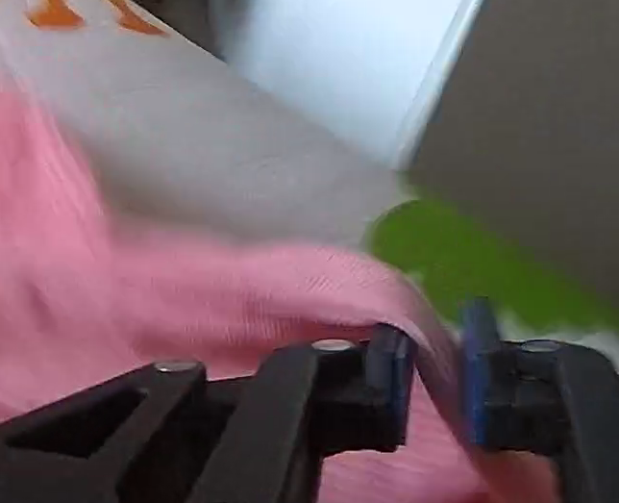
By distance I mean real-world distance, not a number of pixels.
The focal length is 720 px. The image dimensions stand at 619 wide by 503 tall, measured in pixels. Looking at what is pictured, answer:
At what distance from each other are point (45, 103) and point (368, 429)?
0.27 m

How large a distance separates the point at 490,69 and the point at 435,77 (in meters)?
0.05

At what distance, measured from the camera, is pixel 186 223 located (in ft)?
0.94

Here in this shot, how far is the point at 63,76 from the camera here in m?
0.33

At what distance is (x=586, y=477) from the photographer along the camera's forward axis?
64 mm

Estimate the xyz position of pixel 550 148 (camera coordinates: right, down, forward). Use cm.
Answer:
(25.8, -10.9, 73.9)

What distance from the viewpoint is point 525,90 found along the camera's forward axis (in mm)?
673

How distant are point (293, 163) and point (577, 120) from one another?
0.49 meters

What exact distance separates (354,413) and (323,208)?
0.768 feet

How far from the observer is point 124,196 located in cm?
28.6

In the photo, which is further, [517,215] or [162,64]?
[517,215]

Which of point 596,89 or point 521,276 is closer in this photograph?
point 521,276

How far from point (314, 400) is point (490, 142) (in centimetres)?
66.4

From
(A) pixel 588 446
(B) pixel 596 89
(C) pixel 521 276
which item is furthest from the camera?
(B) pixel 596 89

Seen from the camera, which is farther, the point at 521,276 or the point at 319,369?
the point at 521,276

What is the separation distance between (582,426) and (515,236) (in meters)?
0.78

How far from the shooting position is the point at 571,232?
85.3 cm

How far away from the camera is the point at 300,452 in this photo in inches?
2.97

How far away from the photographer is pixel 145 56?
0.36 metres

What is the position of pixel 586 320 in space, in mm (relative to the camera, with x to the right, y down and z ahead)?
(137, 37, 341)

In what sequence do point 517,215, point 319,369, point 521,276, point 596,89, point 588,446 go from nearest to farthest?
1. point 588,446
2. point 319,369
3. point 521,276
4. point 596,89
5. point 517,215

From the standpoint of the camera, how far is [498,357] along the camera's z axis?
97mm

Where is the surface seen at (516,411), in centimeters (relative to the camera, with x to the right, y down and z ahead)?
(2.6, 2.1, 8.9)
